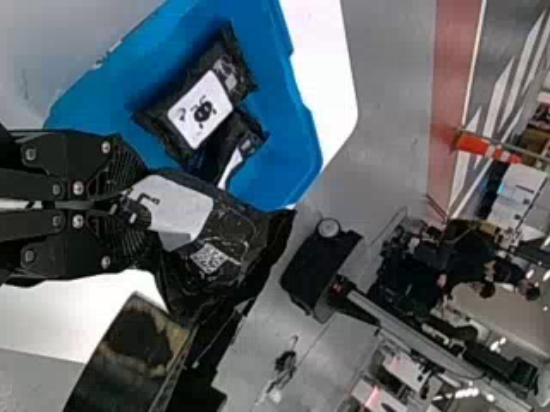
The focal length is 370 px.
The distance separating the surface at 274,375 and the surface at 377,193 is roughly 1.83 m.
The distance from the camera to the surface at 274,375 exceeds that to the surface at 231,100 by 2.83 m.
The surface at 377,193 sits 3.27 m from the camera.
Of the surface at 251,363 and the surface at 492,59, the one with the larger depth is the surface at 492,59.
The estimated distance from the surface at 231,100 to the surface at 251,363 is 2.73 m.
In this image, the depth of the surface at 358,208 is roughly 3.09 m.
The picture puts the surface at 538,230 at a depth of 7.86 m.
